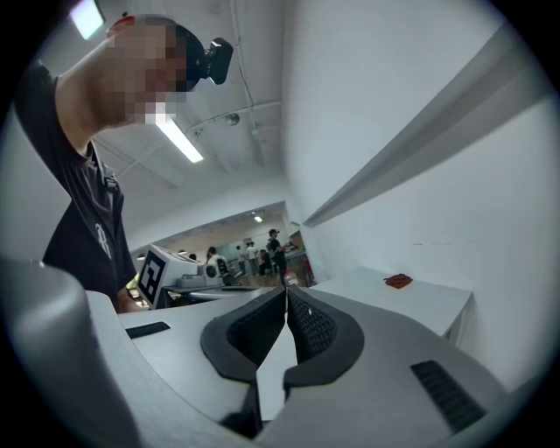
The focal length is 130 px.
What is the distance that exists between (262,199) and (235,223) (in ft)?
10.429

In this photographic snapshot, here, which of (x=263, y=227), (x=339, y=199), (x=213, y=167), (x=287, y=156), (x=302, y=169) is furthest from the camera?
(x=263, y=227)

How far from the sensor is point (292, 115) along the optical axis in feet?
4.213

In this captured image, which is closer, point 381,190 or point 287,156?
point 381,190

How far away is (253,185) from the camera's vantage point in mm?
2855

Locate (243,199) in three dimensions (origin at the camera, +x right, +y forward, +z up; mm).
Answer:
(-843, 2796, 443)

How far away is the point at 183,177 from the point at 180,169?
12.47 inches

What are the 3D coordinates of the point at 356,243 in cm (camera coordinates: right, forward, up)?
(70.1, 114.1, -22.2)

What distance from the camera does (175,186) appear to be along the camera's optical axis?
8.948ft

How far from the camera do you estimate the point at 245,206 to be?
2.773 metres

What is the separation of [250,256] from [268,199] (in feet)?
10.929

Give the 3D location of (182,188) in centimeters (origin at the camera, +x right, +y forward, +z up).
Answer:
(-247.5, 277.0, 78.5)

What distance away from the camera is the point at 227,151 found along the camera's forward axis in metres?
2.281

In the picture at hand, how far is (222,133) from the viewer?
181.6cm

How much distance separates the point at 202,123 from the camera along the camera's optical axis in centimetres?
137.7

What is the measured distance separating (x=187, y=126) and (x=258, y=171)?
1.737m

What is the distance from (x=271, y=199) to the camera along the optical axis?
2.817 metres

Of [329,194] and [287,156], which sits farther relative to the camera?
[287,156]

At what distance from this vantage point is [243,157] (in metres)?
2.603

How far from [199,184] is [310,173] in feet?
8.872

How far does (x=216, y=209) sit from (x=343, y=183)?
2672 mm

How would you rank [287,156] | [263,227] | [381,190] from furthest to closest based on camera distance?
[263,227], [287,156], [381,190]

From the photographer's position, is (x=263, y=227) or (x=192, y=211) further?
(x=263, y=227)
